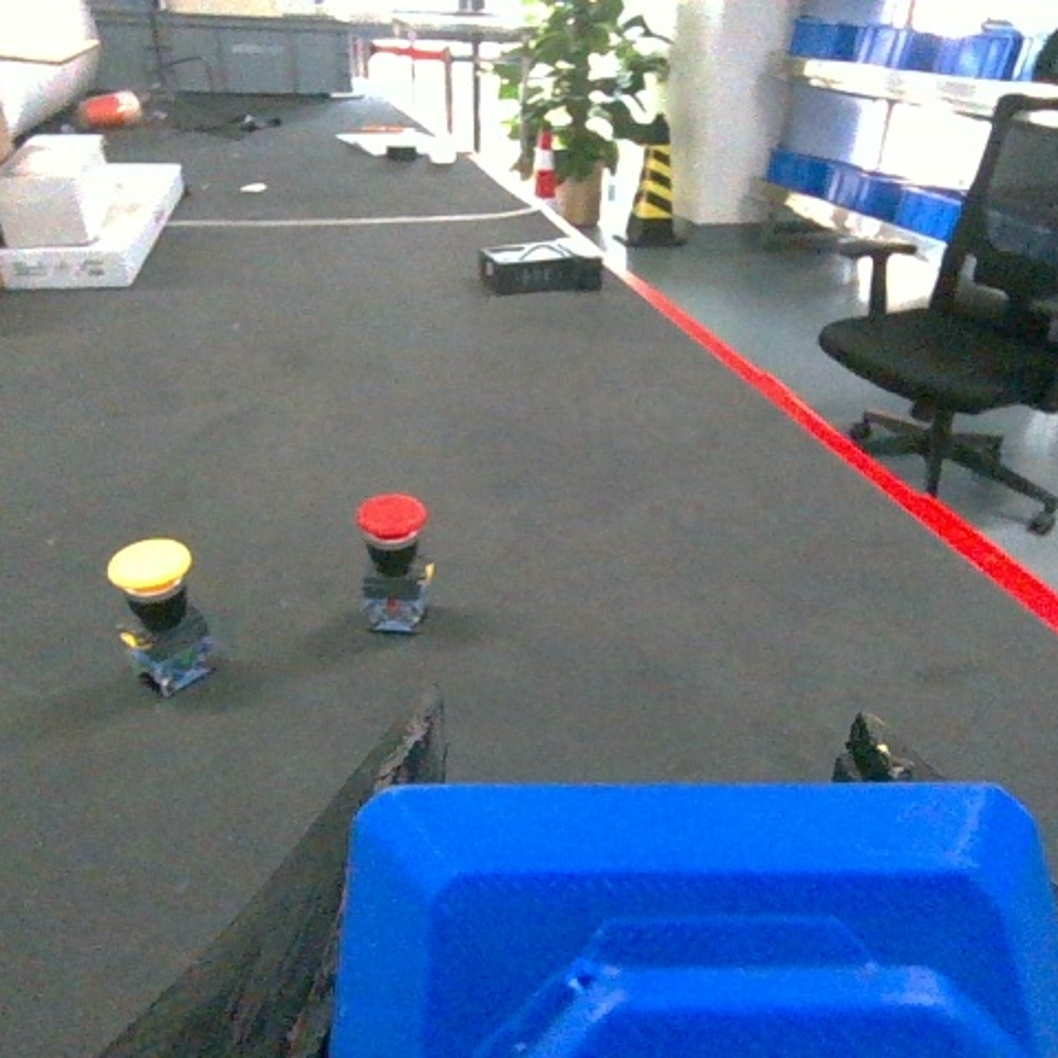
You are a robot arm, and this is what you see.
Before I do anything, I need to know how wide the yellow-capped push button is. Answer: 39mm
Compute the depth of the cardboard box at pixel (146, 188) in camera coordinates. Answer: 1339mm
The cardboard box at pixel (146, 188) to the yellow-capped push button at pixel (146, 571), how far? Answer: 1135mm
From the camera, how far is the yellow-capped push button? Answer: 448mm
